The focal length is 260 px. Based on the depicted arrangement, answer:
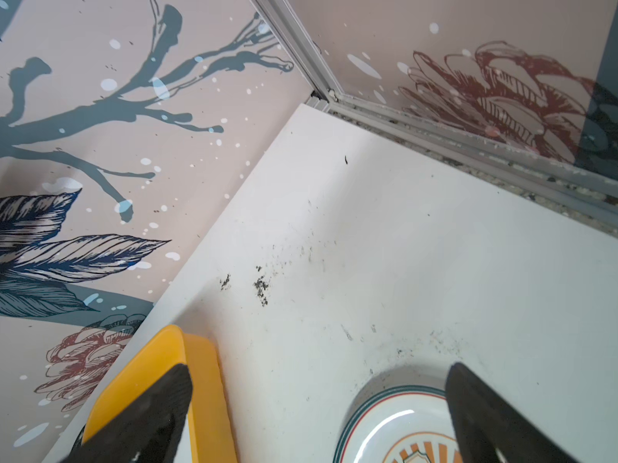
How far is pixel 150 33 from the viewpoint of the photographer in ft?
1.242

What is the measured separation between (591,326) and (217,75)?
0.552 metres

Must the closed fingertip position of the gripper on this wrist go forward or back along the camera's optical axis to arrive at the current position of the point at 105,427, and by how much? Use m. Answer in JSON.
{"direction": "back", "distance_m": 0.028}

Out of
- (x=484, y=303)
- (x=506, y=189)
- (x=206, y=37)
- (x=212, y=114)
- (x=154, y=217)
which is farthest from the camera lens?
(x=154, y=217)

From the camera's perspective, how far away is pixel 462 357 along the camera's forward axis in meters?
0.232

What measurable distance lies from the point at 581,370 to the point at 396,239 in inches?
7.05

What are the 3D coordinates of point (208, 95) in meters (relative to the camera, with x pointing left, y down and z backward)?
(0.173, -0.221, -0.455)

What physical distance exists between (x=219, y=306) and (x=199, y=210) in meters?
0.202

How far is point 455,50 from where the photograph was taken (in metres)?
0.246

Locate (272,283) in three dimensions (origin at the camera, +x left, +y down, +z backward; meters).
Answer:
(0.054, 0.073, -0.399)

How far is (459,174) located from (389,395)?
0.232m

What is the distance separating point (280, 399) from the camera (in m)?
0.323

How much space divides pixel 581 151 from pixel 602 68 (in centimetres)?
10.2

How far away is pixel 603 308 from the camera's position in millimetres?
191

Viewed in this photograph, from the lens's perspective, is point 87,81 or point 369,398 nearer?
point 369,398

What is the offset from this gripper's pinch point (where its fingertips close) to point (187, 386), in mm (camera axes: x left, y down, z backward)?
(48, 3, 0)

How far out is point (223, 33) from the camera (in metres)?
0.421

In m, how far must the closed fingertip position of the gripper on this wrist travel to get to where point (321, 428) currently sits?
0.241

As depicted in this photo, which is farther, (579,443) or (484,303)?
(484,303)

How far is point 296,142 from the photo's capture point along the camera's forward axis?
48.9 cm

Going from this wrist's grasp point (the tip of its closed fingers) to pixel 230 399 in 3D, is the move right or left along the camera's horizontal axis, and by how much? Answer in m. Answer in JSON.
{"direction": "left", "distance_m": 0.112}

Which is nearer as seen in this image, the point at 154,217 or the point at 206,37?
the point at 206,37

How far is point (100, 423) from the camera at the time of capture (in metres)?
0.422

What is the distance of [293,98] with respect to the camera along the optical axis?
1.746 feet

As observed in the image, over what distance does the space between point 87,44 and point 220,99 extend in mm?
178

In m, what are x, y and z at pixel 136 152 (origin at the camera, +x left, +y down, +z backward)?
(0.288, -0.124, -0.445)

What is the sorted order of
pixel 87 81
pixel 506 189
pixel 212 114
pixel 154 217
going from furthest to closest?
pixel 154 217
pixel 212 114
pixel 87 81
pixel 506 189
